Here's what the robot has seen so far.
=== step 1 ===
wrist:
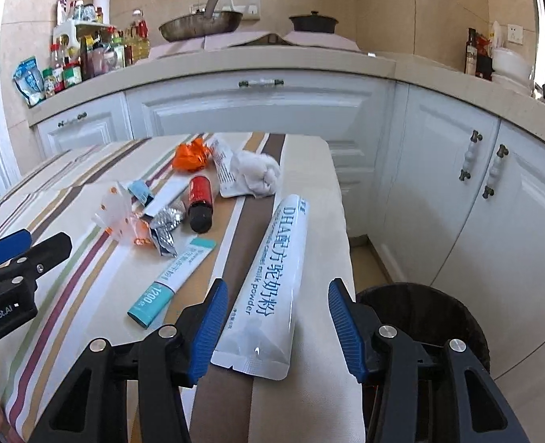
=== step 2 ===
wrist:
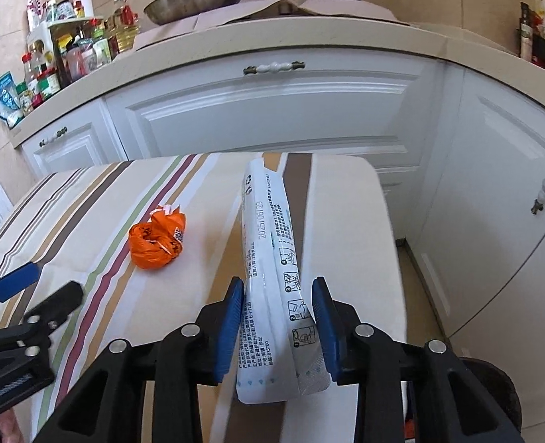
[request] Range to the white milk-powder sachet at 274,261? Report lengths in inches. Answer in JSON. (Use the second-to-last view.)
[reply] {"estimate_in": 5.9}
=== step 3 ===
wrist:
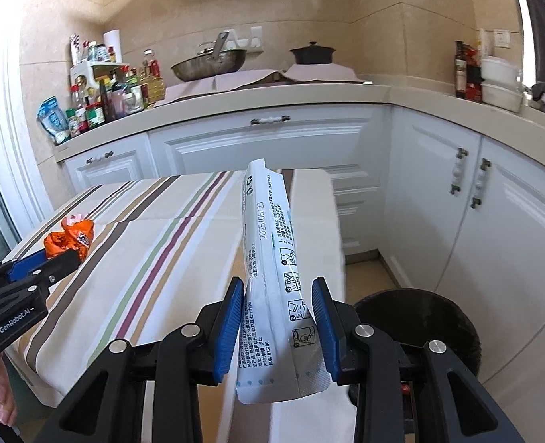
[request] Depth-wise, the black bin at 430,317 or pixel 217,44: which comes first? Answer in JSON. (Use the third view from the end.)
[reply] {"estimate": "black bin at 430,317"}
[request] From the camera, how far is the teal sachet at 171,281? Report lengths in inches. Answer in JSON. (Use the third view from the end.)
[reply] {"estimate_in": 6.0}
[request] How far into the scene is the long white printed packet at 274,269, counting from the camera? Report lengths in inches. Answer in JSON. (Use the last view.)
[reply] {"estimate_in": 4.3}
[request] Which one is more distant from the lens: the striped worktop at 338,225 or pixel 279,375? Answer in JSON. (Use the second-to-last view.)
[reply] {"estimate": "striped worktop at 338,225"}
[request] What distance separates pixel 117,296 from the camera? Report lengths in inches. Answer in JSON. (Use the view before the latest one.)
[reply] {"estimate_in": 6.5}
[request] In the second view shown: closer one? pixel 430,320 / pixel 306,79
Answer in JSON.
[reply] {"estimate": "pixel 306,79"}
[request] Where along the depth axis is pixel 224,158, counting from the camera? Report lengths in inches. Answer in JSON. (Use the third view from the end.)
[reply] {"estimate_in": 10.8}
